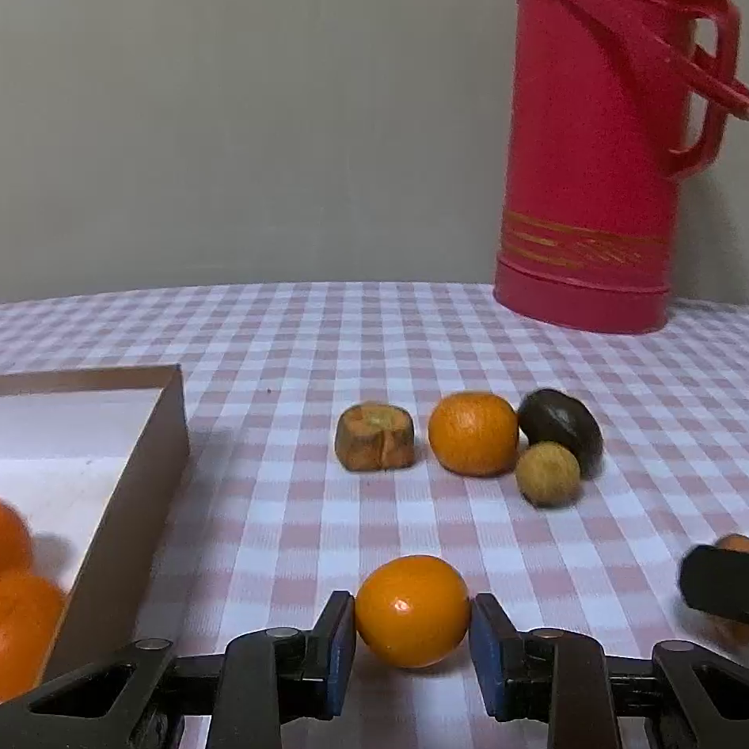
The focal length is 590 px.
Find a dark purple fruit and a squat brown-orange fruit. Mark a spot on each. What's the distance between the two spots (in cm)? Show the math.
Dark purple fruit: pixel (553, 416), depth ≈ 23.8 cm
Squat brown-orange fruit: pixel (473, 430), depth ≈ 23.8 cm
Gap across the image ≈ 3.3 cm
Depth gap = 23.8 - 23.8 = 0.0 cm
Total distance = sqrt(gap across the image^2 + depth gap^2) = sqrt(3.3^2 + 0.0^2) = 3.3 cm
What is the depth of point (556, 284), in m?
0.418
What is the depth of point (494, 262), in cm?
53.5
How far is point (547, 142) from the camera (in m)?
0.377
